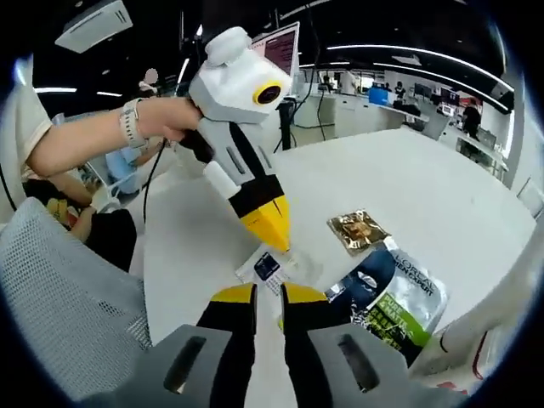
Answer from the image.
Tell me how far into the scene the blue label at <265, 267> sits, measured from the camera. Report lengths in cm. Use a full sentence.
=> The blue label at <265, 267> has a depth from the camera of 16.9 cm.
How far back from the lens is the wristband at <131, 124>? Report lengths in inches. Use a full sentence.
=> From where the picture was taken, the wristband at <131, 124> is about 5.6 in away.
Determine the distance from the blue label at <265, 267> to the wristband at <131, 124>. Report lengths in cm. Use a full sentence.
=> The blue label at <265, 267> and the wristband at <131, 124> sit about 21.7 cm from each other.
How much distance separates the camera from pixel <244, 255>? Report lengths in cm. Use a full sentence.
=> Pixel <244, 255> sits 19.1 cm from the camera.
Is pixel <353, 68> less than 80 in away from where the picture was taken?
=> no
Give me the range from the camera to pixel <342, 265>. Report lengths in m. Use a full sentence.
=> The range from the camera to pixel <342, 265> is 0.167 m.
